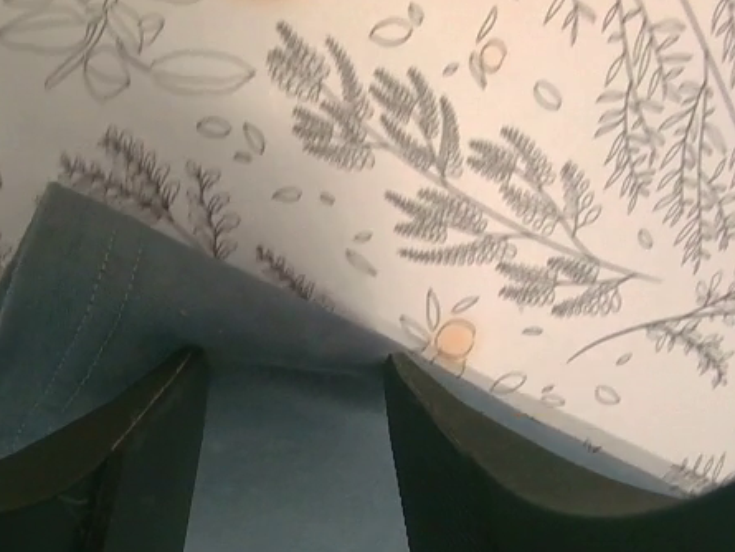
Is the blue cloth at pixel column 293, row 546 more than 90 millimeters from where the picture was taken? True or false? true
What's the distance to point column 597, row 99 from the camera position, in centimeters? Somewhere near 15.5 centimeters.
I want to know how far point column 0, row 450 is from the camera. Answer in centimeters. Maybe 13.7 centimeters.
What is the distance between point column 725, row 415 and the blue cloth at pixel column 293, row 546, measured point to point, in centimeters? Roughly 13.1 centimeters in a straight line.
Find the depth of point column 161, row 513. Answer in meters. 0.102 meters, roughly.
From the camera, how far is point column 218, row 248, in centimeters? Looks like 14.1 centimeters.
